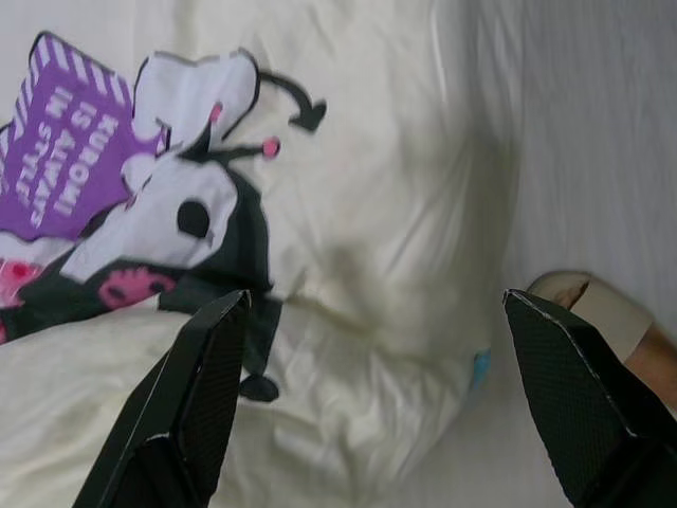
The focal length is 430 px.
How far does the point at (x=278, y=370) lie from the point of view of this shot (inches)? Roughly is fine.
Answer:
8 inches
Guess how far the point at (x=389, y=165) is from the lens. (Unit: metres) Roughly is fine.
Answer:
0.21 metres
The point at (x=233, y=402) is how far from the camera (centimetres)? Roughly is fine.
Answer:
10 centimetres
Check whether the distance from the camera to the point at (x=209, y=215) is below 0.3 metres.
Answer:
yep
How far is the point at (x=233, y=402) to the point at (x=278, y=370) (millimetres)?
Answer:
122 millimetres
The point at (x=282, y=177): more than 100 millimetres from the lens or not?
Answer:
yep
